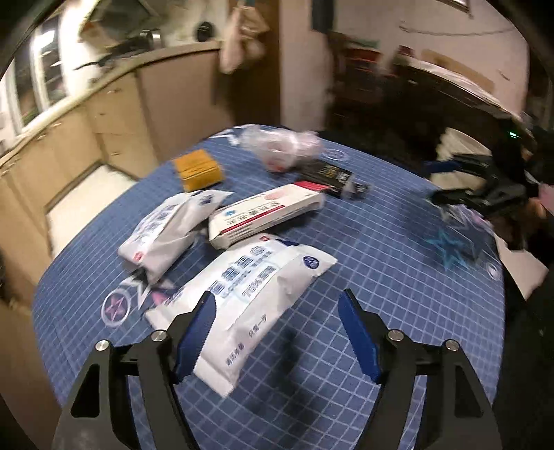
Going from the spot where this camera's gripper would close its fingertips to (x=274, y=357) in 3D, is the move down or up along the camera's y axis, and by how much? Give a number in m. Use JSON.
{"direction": "down", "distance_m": 0.059}

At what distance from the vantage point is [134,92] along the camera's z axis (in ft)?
1.866

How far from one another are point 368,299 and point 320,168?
189 mm

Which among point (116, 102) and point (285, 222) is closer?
point (285, 222)

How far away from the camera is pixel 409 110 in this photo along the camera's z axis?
47.70 inches

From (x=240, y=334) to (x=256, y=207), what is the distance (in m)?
0.124

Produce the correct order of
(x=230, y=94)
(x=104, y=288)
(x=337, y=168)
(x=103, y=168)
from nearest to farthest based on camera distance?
(x=104, y=288), (x=337, y=168), (x=230, y=94), (x=103, y=168)

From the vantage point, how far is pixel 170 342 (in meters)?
0.065

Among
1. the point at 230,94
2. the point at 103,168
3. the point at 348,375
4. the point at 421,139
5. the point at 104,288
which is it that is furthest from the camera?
the point at 103,168

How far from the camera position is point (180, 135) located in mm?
843

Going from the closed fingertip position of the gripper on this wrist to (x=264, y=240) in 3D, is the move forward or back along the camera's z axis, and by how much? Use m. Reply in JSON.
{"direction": "forward", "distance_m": 0.056}

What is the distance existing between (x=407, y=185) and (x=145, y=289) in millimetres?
388

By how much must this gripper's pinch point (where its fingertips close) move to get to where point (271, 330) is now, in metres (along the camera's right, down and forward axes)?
(-0.004, 0.042, 0.028)

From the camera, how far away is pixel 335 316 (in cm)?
16.5

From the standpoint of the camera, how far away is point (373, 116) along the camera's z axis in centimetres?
128.9

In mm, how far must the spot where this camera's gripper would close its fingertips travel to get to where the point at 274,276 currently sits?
21

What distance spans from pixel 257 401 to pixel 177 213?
18.3cm

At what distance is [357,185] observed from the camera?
278mm

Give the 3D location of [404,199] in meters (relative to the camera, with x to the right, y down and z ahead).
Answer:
(0.185, -0.050, 0.265)

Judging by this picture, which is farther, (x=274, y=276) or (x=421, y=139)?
(x=421, y=139)

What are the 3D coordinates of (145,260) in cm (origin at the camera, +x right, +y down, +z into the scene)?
(-11.3, 2.2, 15.8)

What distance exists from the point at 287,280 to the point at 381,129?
195.5 centimetres

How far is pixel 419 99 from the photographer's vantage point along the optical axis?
103.9cm

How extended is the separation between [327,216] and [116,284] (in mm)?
256

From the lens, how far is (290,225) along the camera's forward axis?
23.2 cm

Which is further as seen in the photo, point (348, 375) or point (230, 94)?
point (230, 94)

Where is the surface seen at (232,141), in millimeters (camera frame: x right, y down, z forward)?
(-87, -186, 388)
